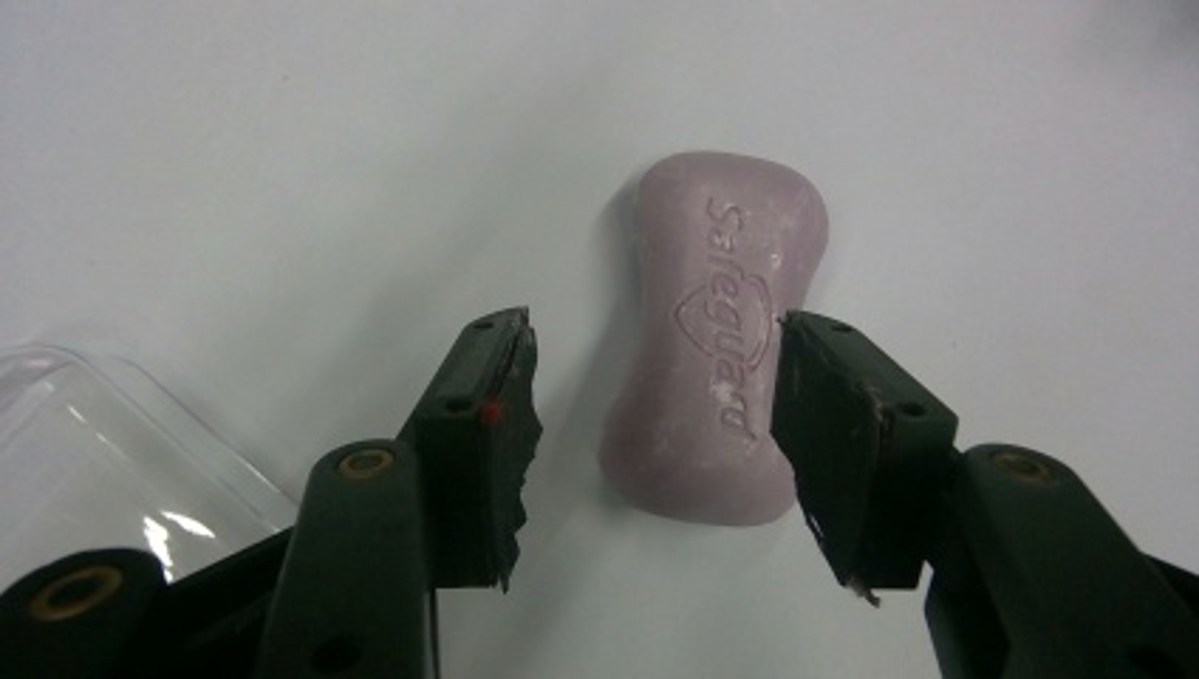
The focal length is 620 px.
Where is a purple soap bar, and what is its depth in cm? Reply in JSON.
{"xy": [716, 352], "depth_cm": 14.0}
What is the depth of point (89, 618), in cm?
5.3
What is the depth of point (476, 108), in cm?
18.4
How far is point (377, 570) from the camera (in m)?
0.056
